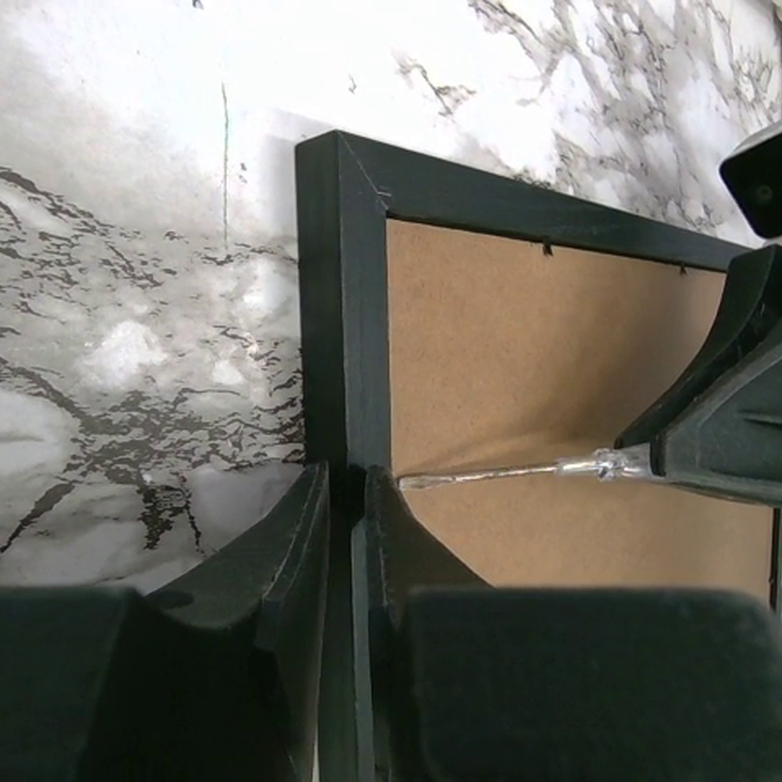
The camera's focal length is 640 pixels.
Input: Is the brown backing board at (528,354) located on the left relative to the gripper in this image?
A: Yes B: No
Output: B
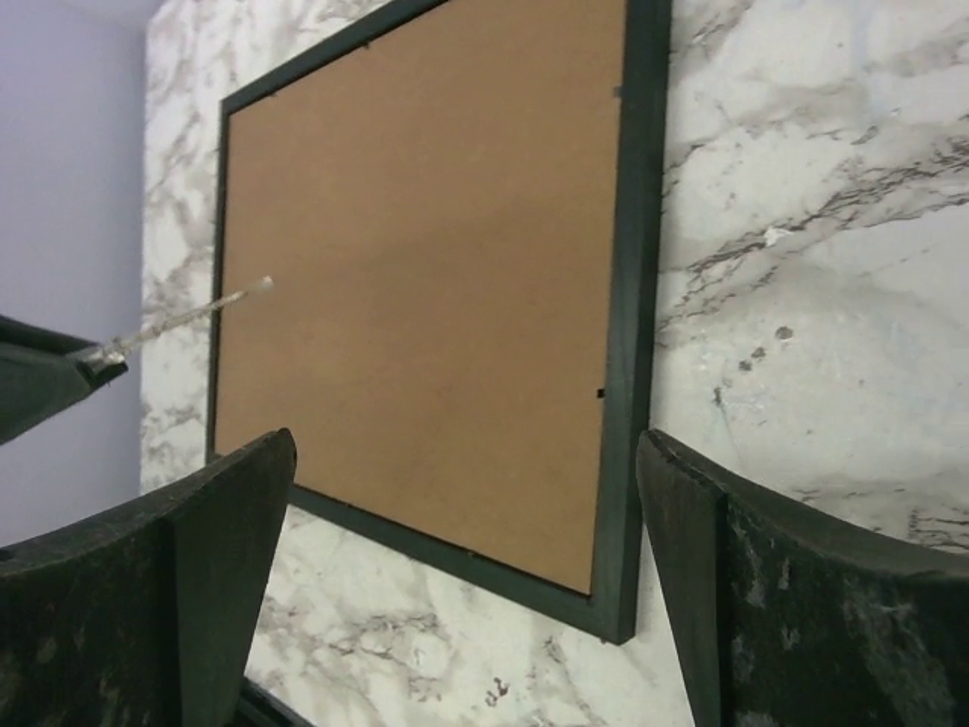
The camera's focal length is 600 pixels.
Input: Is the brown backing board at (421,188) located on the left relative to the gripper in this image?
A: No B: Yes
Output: B
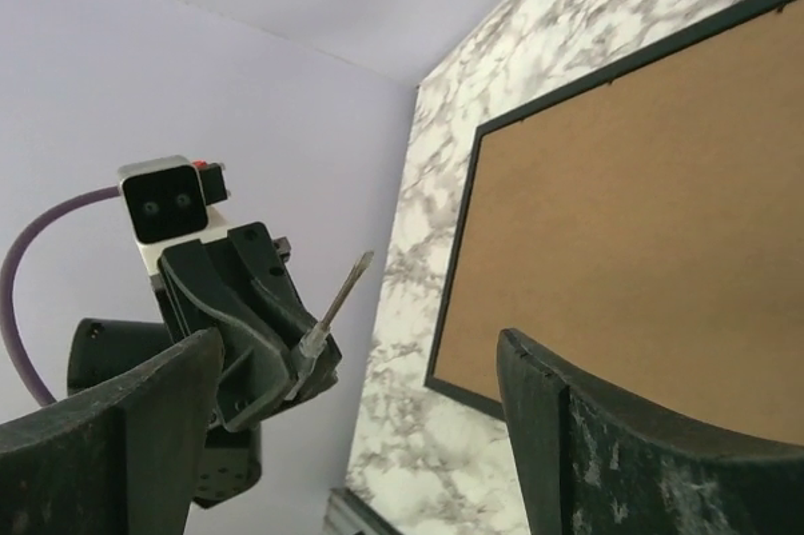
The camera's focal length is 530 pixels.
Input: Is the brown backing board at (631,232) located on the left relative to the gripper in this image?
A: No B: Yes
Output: A
